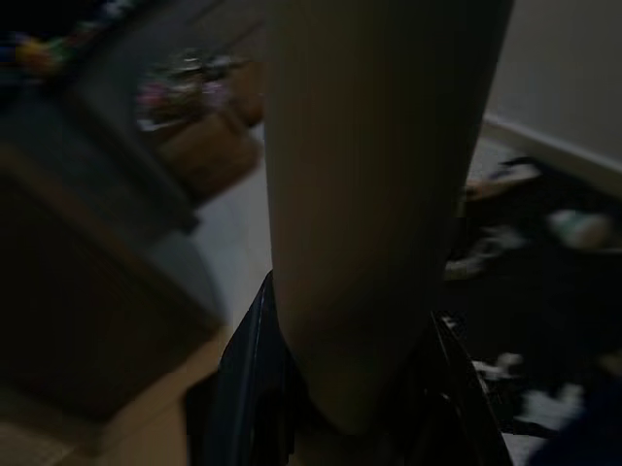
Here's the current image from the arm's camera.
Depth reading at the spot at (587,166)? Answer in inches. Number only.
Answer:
34.4
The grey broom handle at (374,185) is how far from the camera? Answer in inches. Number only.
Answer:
2.0
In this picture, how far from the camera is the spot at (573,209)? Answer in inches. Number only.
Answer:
34.9
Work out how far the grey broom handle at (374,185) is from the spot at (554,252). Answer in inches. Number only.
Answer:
37.5
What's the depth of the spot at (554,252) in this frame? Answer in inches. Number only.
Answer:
33.4
